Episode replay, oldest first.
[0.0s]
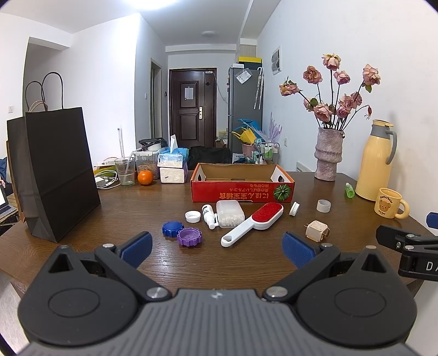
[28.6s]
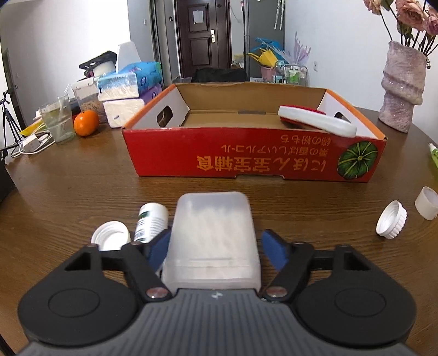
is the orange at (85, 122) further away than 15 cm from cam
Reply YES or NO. YES
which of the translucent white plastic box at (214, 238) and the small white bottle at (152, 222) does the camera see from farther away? The small white bottle is further away.
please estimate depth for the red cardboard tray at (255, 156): That's 22.4 cm.
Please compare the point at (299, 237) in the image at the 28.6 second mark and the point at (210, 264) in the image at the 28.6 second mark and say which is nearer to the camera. Pretty sure it's the point at (210, 264) in the image at the 28.6 second mark.
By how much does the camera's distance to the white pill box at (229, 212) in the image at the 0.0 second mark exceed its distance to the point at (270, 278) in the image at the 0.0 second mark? The gap is 16.1 cm.
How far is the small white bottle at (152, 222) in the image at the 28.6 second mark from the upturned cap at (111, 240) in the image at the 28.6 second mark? ~4.8 cm
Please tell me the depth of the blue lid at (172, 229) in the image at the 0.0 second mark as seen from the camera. Roughly 46.8 cm.
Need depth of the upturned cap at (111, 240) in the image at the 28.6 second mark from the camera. It's roughly 16.9 cm from the lens.
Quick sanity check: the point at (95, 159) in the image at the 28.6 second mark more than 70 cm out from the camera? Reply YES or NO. NO
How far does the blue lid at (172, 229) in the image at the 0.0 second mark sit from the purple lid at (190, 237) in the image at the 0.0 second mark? My estimate is 4.6 cm.
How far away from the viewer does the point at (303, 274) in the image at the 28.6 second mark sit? 7.0 cm, roughly.
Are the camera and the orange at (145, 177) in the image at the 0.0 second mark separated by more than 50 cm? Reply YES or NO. YES
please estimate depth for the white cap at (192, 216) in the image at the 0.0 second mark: Maybe 54.4 cm.
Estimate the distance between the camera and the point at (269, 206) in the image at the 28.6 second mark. It's about 21.3 cm away.
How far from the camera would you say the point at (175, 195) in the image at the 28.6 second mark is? Around 23.3 cm.
